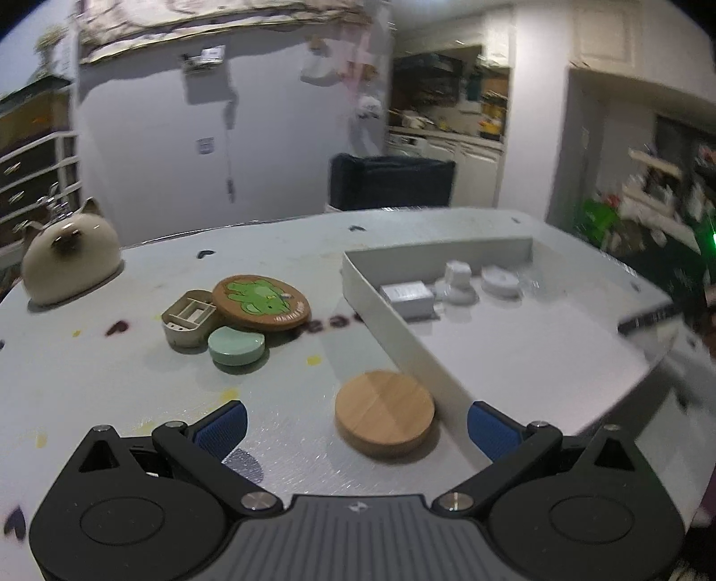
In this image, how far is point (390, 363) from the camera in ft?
0.911

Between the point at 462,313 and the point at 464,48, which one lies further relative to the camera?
the point at 464,48

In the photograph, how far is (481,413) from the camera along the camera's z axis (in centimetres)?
12.2

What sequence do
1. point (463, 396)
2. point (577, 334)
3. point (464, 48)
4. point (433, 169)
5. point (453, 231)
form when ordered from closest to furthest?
1. point (463, 396)
2. point (577, 334)
3. point (453, 231)
4. point (433, 169)
5. point (464, 48)

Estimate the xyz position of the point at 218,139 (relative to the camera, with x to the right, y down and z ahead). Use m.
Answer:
(-0.463, -0.622, 0.917)

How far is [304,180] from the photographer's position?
3.669 feet

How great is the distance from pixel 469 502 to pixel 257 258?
0.433 m

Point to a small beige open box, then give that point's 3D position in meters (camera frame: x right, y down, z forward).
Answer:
(188, 317), at (-0.164, -0.009, 0.296)

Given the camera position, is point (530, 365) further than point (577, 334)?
No

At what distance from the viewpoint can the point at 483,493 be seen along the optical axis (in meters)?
0.062

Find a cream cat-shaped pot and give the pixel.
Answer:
(69,259)

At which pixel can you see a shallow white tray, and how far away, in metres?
(402, 344), 0.252 metres

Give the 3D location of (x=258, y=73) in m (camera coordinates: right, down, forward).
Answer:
(-0.326, -0.835, 0.833)

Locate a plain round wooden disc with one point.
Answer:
(384,413)

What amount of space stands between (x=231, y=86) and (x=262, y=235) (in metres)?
0.750

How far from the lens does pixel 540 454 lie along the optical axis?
73 millimetres

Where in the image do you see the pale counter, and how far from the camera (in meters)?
(112,380), 0.233 meters

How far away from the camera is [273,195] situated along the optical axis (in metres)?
1.105

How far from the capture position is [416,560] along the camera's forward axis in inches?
1.76

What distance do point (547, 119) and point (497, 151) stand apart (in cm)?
46.5

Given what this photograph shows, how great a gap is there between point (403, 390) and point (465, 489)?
0.166 metres

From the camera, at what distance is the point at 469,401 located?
0.606 feet
